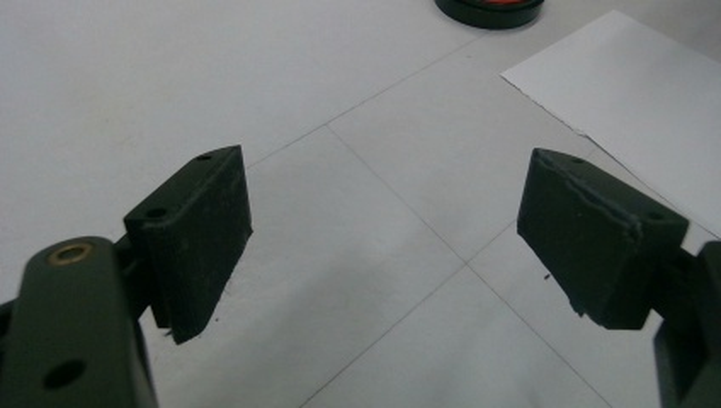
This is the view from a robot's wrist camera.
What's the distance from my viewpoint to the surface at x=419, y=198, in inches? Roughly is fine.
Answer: The depth is 6 inches.
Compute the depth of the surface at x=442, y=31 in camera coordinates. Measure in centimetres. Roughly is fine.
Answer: Looks like 22 centimetres.
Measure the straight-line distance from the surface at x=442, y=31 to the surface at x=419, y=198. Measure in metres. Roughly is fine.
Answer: About 0.12 metres apart.
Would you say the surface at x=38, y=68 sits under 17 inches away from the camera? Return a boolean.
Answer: true
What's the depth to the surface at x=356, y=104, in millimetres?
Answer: It's about 187 millimetres away.
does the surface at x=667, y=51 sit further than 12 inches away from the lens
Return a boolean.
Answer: false
